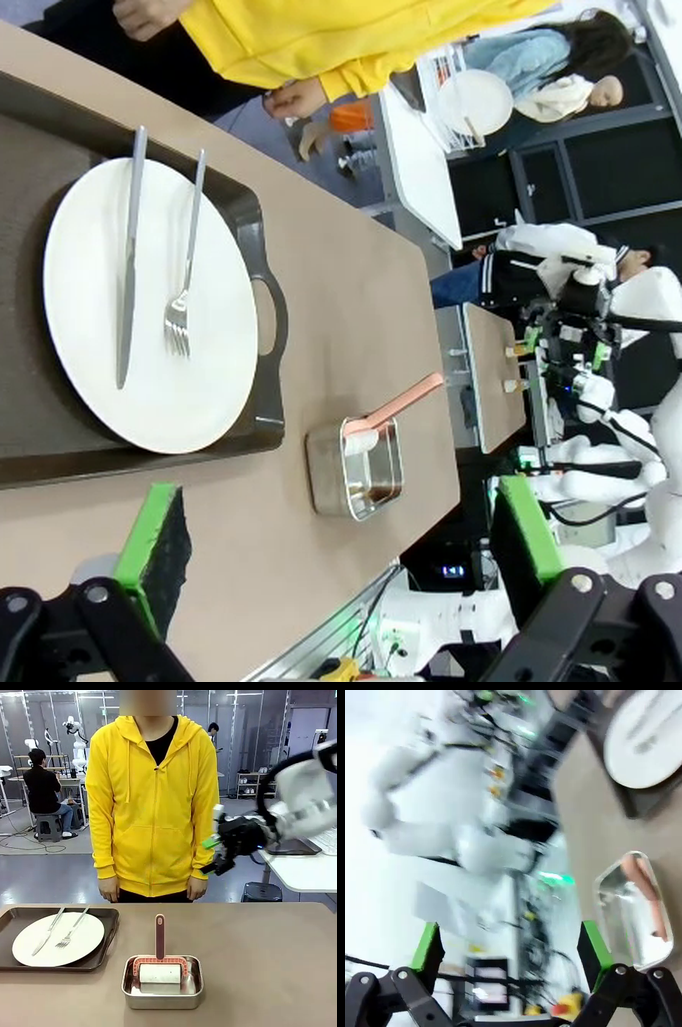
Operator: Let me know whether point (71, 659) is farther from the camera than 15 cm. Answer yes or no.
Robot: No
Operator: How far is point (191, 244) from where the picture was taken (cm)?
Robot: Approx. 48.8 cm
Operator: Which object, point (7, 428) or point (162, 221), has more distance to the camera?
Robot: Point (162, 221)
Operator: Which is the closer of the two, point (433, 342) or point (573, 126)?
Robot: Point (433, 342)
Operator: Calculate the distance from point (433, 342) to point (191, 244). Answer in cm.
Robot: Approx. 80.3 cm
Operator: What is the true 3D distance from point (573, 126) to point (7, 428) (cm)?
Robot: Approx. 429.3 cm
